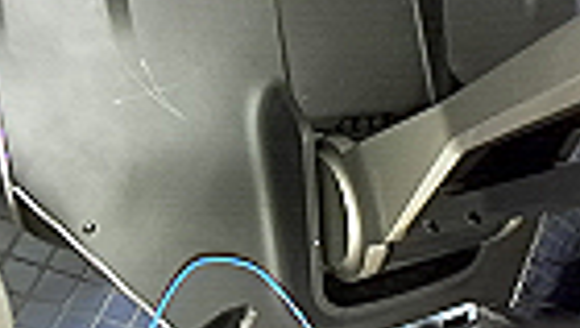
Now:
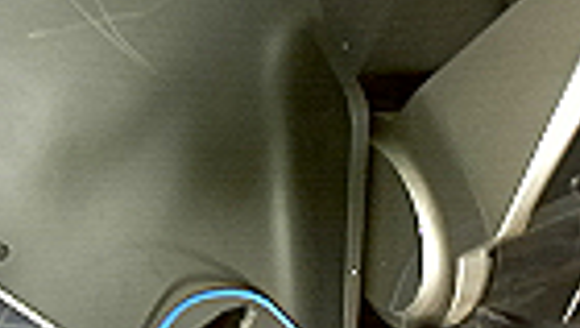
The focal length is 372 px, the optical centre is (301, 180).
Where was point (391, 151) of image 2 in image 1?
[329, 160]
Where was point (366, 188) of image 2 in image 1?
[318, 186]
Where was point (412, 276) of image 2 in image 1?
[348, 239]
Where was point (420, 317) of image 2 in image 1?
[355, 266]
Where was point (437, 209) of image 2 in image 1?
[357, 192]
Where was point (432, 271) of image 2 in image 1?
[358, 232]
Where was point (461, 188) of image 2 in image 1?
[368, 177]
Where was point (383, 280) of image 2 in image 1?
[334, 248]
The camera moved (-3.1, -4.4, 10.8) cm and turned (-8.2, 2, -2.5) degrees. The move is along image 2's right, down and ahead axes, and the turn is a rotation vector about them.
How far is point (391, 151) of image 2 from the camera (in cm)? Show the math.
Same point in image 1: (329, 160)
Lens distortion: small
Corrected for the turn = (329, 160) rotated by (8.2, -2, 2.5) degrees = (318, 107)
Disparity in x = 318 - 391 = -73 px
Pixels from centre = 318 - 301 = 17 px
Depth = (focal length × move right - pixels from centre × move ahead) / disparity = (372 × (-3.1) - 17 × 10.8) / (-73) = (-1153.2 - 183.6) / (-73) = -1336.8 / (-73) = 18.3 cm
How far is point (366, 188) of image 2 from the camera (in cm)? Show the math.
Same point in image 1: (318, 186)
Lens distortion: small
Corrected for the turn = (318, 186) rotated by (8.2, -2, 2.5) degrees = (306, 133)
Disparity in x = 306 - 366 = -60 px
Pixels from centre = 306 - 301 = 5 px
Depth = (focal length × move right - pixels from centre × move ahead) / disparity = (372 × (-3.1) - 5 × 10.8) / (-60) = (-1153.2 - 54) / (-60) = -1207.2 / (-60) = 20.1 cm
